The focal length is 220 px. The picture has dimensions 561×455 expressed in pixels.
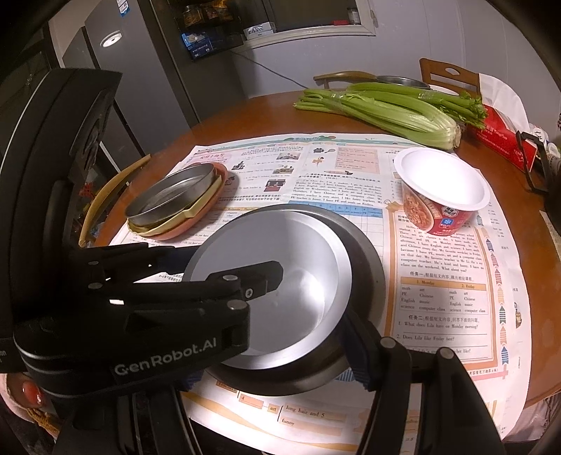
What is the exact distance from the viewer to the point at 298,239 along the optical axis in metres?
0.148

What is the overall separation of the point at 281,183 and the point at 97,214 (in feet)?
2.464

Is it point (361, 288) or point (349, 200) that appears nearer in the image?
point (361, 288)

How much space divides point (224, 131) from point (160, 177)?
0.201m

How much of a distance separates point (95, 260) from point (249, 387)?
0.368 feet

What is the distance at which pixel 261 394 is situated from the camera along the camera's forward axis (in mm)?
97

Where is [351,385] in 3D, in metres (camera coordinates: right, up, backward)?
(0.051, -0.099, -0.120)

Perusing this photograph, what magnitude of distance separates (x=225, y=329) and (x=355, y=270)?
0.092m

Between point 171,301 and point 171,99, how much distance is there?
105.2 cm

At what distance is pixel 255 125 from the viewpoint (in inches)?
17.73

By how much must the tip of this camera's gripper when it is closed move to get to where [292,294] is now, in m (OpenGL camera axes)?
(0.009, 0.000, -0.022)

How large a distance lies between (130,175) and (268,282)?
89.8cm

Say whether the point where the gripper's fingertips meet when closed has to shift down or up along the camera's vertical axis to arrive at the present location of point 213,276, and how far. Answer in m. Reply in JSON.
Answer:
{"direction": "up", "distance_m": 0.021}

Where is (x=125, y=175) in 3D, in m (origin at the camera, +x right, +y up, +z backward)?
(-0.621, 0.280, -0.682)

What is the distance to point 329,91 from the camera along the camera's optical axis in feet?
1.271

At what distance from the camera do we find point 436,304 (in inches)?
5.32

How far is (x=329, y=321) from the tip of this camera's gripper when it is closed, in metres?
0.041

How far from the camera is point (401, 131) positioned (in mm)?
288

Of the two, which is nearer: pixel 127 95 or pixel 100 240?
pixel 100 240

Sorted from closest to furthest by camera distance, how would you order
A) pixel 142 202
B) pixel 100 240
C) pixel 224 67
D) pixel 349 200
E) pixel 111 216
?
1. pixel 349 200
2. pixel 142 202
3. pixel 100 240
4. pixel 111 216
5. pixel 224 67

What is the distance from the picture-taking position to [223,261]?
0.153m

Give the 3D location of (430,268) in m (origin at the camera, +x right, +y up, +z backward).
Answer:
(0.133, -0.021, -0.153)

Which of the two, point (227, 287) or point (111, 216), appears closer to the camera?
point (227, 287)

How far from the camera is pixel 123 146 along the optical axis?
1049mm

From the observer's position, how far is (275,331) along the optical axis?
138mm

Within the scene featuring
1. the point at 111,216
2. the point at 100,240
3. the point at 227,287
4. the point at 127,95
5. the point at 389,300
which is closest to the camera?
the point at 227,287

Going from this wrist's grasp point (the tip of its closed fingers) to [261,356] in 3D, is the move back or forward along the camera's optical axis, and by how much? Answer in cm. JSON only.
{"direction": "back", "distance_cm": 3.7}
